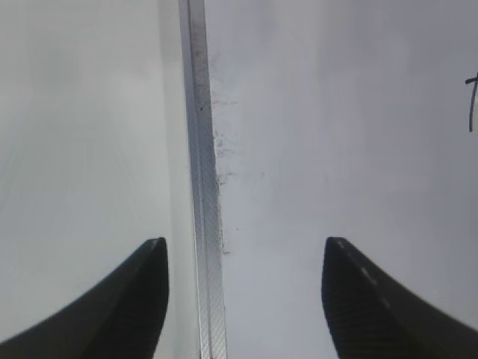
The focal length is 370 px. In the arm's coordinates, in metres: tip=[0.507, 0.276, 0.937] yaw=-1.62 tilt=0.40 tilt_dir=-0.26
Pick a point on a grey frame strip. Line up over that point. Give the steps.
Grey frame strip: at (208, 246)
Where the gripper would land: (227, 217)
Gap right in the image ≈ -0.013 m
Gap up in the image ≈ -0.020 m
Image right, in the arm's axes = (cos(yaw), sin(yaw)) = (cos(-1.62), sin(-1.62)) = (-0.049, -0.999)
Image up, in the arm's axes = (-sin(yaw), cos(yaw)) = (0.999, -0.049)
Move = gap right × image right + gap up × image up = -0.013 × (-0.049, -0.999) + (-0.020) × (0.999, -0.049) = (-0.019, 0.014) m
New position = tip + move = (0.507, 0.276) + (-0.019, 0.014) = (0.488, 0.290) m
Length of the move = √((-0.019)² + 0.014²) = 0.024 m
Lined up already (within 0.02 m)? 0.024 ≥ 0.02, so no
